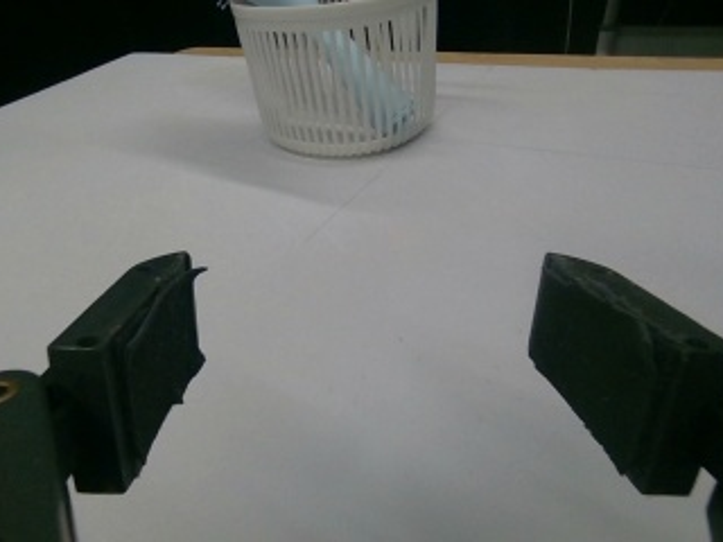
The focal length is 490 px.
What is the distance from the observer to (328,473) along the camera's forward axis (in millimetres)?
153

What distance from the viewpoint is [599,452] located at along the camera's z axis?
0.500 ft

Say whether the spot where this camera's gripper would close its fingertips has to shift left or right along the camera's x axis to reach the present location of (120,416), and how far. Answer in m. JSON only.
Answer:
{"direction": "left", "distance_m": 0.035}

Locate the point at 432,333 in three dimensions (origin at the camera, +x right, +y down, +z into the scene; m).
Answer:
(0.027, 0.024, 0.195)

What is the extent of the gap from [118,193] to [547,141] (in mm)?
282

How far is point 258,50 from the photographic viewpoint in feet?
0.990

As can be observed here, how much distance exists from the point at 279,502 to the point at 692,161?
0.271m

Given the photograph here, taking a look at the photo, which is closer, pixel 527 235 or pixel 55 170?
pixel 527 235

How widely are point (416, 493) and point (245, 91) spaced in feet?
1.360

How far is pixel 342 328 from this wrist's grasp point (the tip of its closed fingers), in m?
0.091

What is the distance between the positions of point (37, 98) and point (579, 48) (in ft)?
4.927

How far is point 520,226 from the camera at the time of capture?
24.4 cm

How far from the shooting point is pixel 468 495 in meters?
0.145

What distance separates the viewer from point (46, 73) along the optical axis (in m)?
0.742

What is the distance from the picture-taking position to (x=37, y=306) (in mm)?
234

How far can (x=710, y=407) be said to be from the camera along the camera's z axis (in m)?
0.072

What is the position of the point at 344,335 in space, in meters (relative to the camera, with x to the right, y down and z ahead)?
(-0.007, 0.026, 0.199)

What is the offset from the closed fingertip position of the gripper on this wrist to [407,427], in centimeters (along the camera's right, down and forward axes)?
(1.5, 4.5, 5.1)

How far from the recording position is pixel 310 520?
0.466 feet

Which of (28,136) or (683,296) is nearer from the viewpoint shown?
(683,296)

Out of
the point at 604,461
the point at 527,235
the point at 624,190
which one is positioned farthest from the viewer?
the point at 624,190

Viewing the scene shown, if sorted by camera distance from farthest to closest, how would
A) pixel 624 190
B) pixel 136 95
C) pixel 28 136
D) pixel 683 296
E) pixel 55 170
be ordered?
pixel 136 95
pixel 28 136
pixel 55 170
pixel 624 190
pixel 683 296

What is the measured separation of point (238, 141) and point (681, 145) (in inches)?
11.28

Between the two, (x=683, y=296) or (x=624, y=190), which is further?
(x=624, y=190)

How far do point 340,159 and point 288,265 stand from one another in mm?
112

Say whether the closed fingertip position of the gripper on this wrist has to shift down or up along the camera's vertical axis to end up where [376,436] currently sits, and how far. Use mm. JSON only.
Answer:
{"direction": "down", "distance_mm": 48}

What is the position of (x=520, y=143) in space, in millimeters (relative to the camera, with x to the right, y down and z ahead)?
(98, -80, 314)
